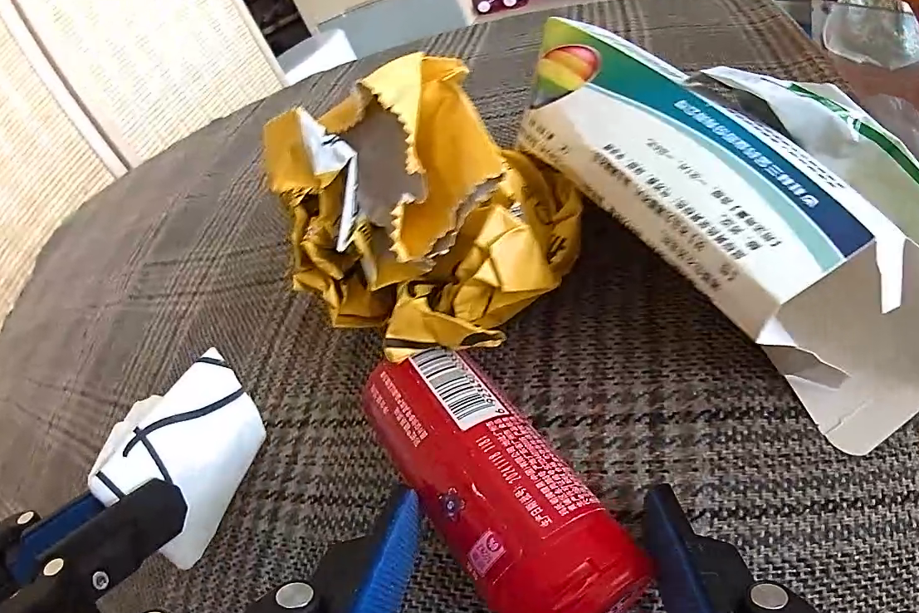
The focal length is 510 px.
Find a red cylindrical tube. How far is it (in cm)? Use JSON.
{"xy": [549, 559], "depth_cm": 9.8}
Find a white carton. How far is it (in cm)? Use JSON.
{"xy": [867, 319], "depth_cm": 10.0}
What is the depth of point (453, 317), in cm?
12.5
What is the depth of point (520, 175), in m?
0.130
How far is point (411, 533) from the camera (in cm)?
11.3
